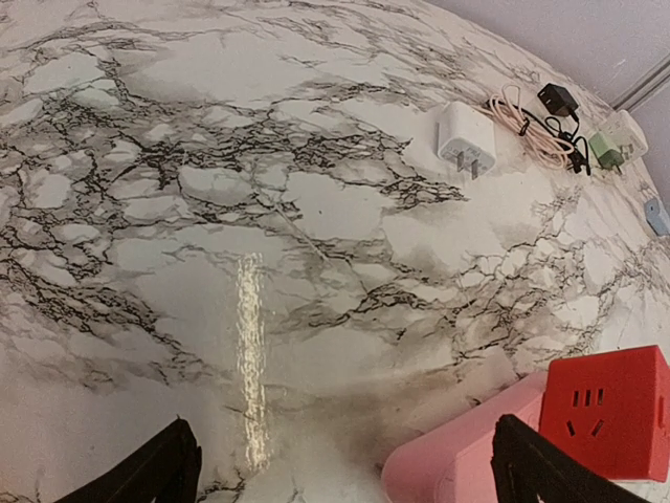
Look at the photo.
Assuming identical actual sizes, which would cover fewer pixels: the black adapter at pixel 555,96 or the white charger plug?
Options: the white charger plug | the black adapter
the black adapter
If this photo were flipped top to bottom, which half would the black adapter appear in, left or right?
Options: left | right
right
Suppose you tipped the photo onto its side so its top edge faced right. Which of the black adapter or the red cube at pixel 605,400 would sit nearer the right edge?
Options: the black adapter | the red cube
the black adapter
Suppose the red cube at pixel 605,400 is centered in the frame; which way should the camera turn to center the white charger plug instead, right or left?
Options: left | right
left
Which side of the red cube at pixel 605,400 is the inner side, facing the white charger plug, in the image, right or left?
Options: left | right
left
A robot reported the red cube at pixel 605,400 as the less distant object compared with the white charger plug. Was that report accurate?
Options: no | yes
yes
